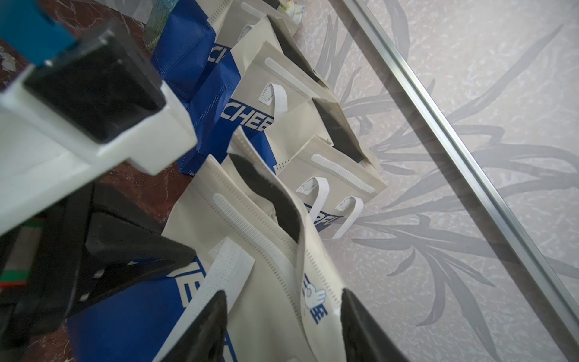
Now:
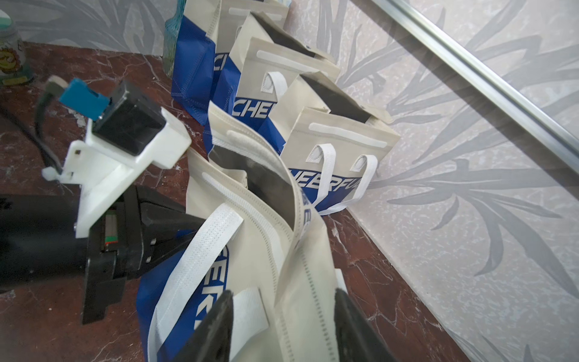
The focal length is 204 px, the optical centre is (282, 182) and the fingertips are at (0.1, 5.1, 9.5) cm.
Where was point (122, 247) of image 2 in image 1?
[31, 298]
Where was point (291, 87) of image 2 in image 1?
[298, 108]
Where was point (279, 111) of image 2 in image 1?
[277, 129]
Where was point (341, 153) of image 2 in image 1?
[332, 190]
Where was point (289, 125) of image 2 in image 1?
[285, 147]
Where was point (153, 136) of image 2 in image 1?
[139, 120]
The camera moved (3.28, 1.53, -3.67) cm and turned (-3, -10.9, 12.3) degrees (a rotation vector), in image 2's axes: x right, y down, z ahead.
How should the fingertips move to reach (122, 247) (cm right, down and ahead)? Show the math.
Same point in image 1: (31, 298)
Lens distortion: small
Corrected for the turn = (31, 298) rotated by (3, 10.9, -12.3) degrees = (138, 304)
Disparity in y = 304 - 247 = 57 px
Pixels from centre = 304 - 182 = 122 px
Depth = (focal length · move down - pixels from centre · move ahead) / disparity = (204 · 1.53 - 122 · (-3.67)) / 57 = (312.12 - (-447.74)) / 57 = 759.86 / 57 = 13.3 cm
Right of the camera ≈ -10.5 cm
Down from the camera ≈ 4.0 cm
Offset = (right, down, depth) - fingertips = (-10.5, 4.0, 13.3) - (0.1, 5.1, 9.5) = (-10.6, -1.1, 3.8) cm
If I closed now, would that point be between the fingertips? no
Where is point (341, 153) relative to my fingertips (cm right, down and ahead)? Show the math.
Same point in image 1: (332, 190)
Lens distortion: small
Corrected for the turn = (332, 190) rotated by (3, 10.9, -12.3) degrees = (375, 164)
Disparity in x = 375 - 341 = 34 px
Pixels from centre = 375 - 282 = 93 px
Depth = (focal length · move right - pixels from centre · move ahead) / disparity = (204 · 3.28 - 93 · (-3.67)) / 34 = (669.12 - (-341.31)) / 34 = 1010.43 / 34 = 29.7 cm
Right of the camera ≈ 8.6 cm
Down from the camera ≈ -3.9 cm
Offset = (right, down, depth) - fingertips = (8.6, -3.9, 29.7) - (0.1, 5.1, 9.5) = (8.5, -9.0, 20.2) cm
If I closed now, would that point be between the fingertips? no
